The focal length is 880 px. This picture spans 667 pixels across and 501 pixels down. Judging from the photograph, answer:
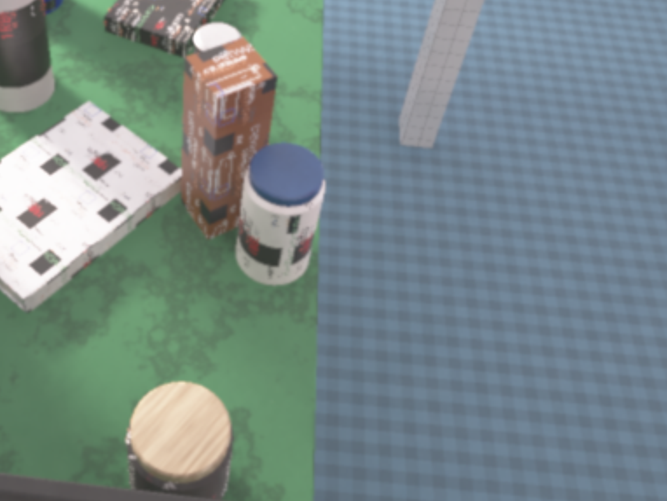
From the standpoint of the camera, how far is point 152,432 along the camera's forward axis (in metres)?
0.708

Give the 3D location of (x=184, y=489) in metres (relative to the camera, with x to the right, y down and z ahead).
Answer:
(-0.120, 0.190, 0.706)

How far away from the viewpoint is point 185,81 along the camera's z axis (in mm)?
826

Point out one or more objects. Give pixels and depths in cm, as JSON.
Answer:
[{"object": "book", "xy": [56, 205], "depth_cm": 91.8}, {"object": "jar", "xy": [280, 213], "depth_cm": 83.0}]

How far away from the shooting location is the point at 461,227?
7.372 ft

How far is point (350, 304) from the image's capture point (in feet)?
6.763

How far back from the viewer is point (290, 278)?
0.929 m

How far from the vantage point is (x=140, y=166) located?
966mm

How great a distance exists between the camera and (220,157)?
0.853 meters

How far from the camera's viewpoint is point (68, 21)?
1127mm

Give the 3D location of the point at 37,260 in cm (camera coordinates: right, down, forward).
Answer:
(-30.2, 1.1, 87.4)
